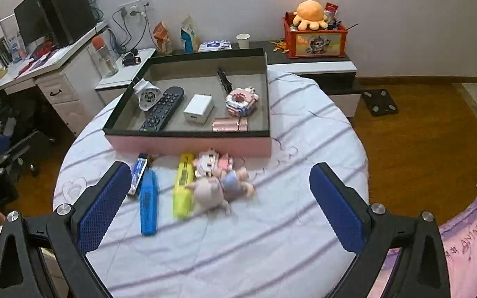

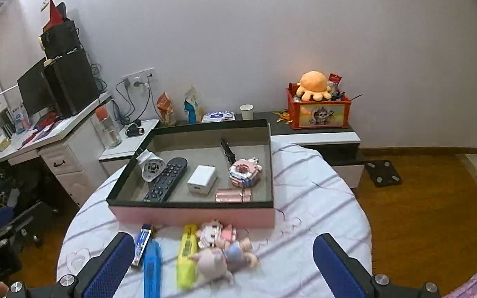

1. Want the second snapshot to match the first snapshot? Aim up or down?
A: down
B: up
A: down
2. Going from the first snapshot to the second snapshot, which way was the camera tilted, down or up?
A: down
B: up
B: up
